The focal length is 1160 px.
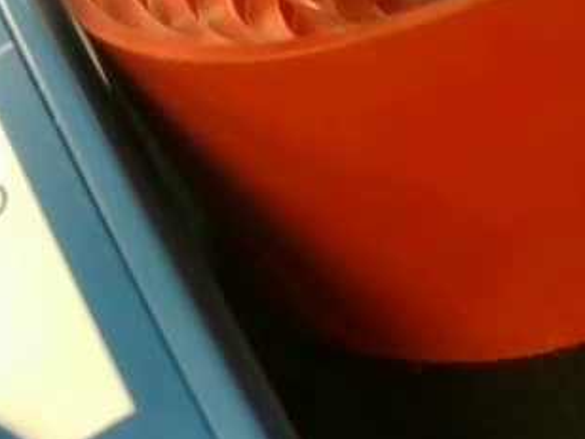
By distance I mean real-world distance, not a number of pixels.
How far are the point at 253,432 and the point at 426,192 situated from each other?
0.036 m

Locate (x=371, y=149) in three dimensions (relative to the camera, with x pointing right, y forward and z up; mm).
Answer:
(8, 116, 7)

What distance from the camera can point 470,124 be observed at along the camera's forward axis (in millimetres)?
112

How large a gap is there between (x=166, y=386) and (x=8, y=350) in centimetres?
1.6

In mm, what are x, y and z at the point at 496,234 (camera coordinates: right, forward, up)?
(21, 123, -2)

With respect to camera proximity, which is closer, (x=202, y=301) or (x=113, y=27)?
(x=202, y=301)

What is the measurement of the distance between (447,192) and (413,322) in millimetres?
23

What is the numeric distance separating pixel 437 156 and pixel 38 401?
0.045 metres

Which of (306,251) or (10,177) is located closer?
(10,177)

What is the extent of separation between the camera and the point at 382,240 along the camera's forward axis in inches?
4.96

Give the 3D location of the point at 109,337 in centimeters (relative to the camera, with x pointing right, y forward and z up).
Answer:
(-1.6, 10.2, -1.0)

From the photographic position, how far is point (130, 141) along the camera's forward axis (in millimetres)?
126

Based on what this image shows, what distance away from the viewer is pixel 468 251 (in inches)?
4.91

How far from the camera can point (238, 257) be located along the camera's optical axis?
0.151m

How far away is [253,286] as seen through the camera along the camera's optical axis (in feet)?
0.510

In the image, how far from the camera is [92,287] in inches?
4.10

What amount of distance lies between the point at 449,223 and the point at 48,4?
0.051 meters

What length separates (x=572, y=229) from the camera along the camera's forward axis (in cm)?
12.3

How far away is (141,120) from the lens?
13.8cm
